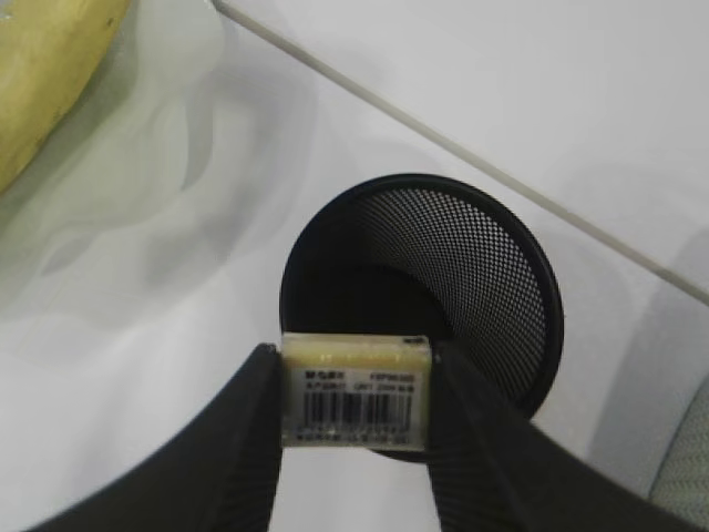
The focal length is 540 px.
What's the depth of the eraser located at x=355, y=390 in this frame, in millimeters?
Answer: ~113 millimeters
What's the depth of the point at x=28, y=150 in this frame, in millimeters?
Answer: ~247 millimeters
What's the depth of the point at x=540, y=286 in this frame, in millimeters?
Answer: ~165 millimeters
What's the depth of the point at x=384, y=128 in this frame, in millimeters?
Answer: ~293 millimeters
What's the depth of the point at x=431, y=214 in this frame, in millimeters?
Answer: ~189 millimeters
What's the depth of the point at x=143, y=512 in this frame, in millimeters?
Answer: ~62 millimeters
